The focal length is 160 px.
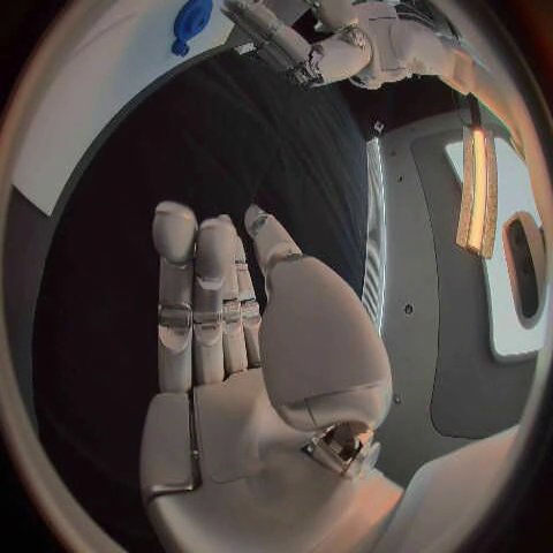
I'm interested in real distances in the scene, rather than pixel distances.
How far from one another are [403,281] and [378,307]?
1.188ft

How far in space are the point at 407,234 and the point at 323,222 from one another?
1241 mm

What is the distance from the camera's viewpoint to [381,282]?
1.532 metres

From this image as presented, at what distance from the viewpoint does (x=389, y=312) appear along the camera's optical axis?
136.5cm

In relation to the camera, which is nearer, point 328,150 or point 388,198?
point 328,150

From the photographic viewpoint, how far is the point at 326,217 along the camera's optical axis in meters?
1.058

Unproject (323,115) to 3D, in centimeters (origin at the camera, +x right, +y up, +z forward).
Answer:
(43.4, 112.7, 105.1)

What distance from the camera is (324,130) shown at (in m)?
1.046

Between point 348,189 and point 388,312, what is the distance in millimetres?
1118

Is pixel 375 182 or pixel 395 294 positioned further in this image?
pixel 375 182

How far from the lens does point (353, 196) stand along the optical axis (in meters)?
1.472

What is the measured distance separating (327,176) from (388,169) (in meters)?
1.576

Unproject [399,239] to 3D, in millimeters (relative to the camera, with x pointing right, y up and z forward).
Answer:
(1463, 344, 1450)

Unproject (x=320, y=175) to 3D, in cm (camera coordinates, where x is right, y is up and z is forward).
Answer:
(33.6, 57.3, 99.5)

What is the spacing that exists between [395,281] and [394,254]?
10.68 inches

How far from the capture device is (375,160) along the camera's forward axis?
196.5cm

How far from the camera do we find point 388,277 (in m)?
1.475

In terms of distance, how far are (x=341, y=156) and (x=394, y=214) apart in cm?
95.0

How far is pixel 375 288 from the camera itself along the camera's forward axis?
5.167 feet

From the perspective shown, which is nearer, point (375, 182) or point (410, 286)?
point (410, 286)

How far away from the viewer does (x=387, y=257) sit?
153.7 centimetres
